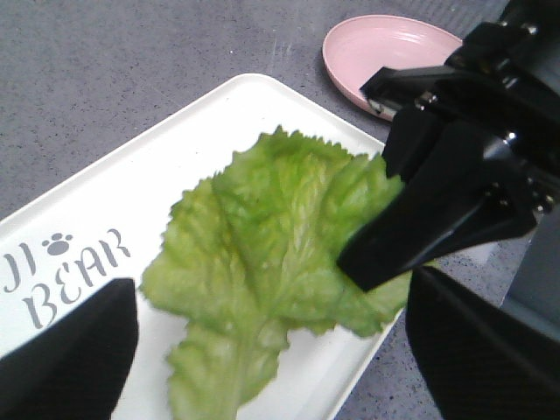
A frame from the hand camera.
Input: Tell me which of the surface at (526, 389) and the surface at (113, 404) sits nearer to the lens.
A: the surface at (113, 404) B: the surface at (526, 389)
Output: B
